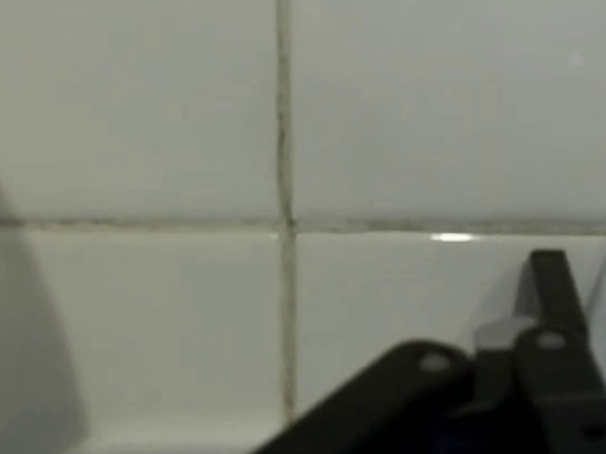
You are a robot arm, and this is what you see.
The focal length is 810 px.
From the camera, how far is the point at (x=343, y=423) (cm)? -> 10.7
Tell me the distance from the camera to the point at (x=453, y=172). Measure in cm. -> 17.8
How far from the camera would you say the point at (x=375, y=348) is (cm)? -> 18.5
